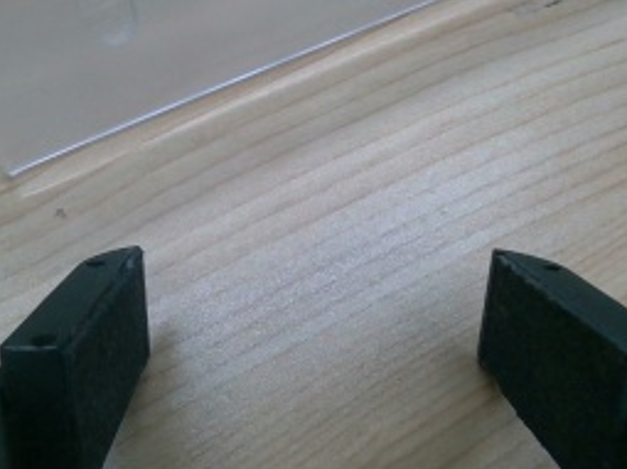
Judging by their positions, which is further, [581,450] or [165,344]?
[165,344]

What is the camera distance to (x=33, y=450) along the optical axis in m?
0.07

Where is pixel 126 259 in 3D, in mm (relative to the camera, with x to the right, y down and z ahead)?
(-41, 5, 112)

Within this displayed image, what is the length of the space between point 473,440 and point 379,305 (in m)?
0.04

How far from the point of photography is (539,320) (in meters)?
0.10

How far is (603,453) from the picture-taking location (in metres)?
0.09

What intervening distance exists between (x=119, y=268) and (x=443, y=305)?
100mm

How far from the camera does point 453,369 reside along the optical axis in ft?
0.51

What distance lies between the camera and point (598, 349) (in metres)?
0.09

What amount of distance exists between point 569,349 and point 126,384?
83mm

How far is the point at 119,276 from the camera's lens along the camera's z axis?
0.336 ft

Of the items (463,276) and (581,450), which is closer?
(581,450)

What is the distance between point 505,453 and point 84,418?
0.367ft

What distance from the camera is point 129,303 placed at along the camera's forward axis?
107 millimetres

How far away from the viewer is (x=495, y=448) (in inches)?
5.69

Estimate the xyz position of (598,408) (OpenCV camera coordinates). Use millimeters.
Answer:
(44, 27, 87)

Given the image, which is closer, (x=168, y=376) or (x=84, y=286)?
(x=84, y=286)

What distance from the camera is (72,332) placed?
0.256 feet

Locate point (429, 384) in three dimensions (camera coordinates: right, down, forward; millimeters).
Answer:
(32, 42, 152)

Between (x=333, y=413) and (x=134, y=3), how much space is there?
129 mm

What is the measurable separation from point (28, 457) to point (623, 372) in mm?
89
